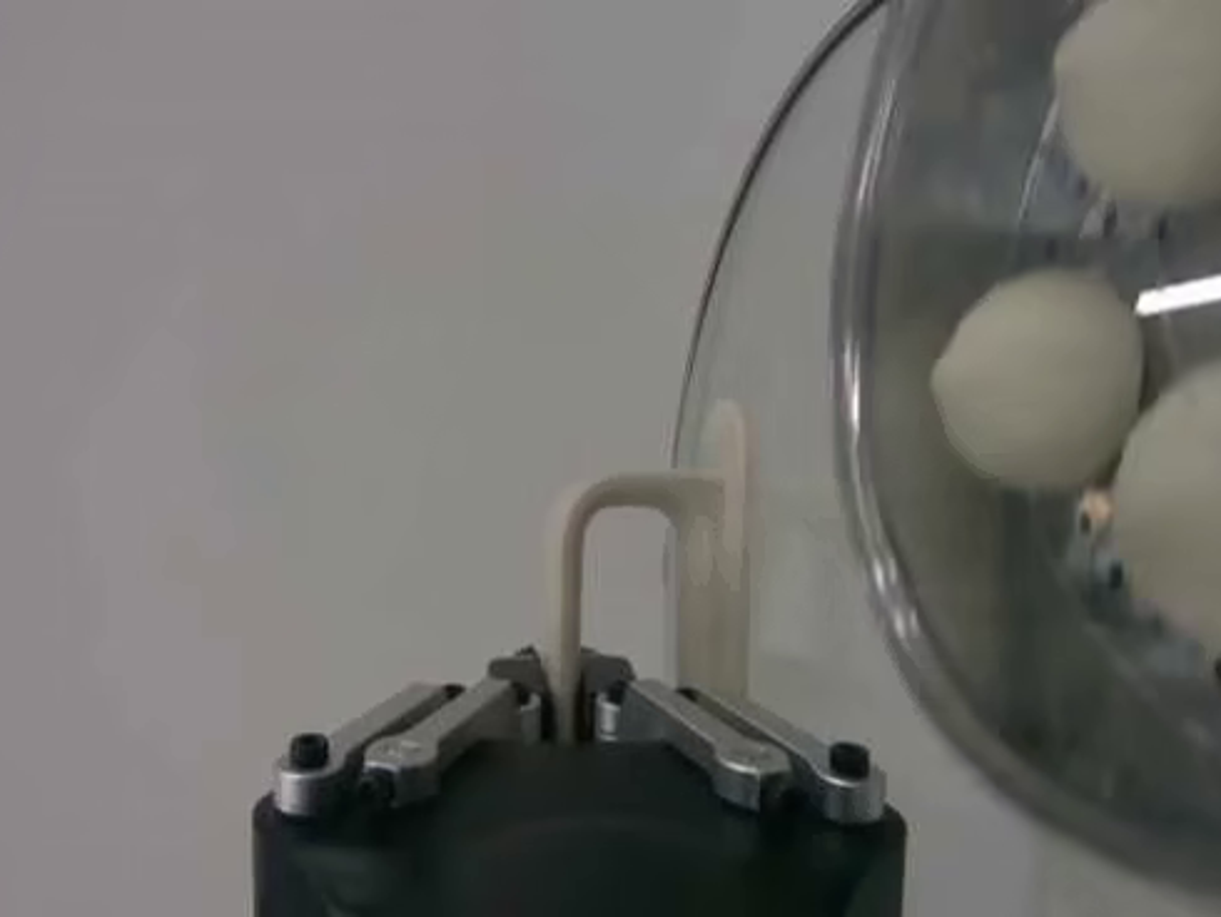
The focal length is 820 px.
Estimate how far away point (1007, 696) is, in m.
0.260
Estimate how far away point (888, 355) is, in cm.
31.9
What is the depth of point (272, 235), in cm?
51.7
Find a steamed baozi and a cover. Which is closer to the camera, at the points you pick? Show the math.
Steamed baozi: at (1037, 377), depth ≈ 28.2 cm
Cover: at (796, 377), depth ≈ 51.2 cm
Compare the depths: 28.2 < 51.2
Answer: steamed baozi
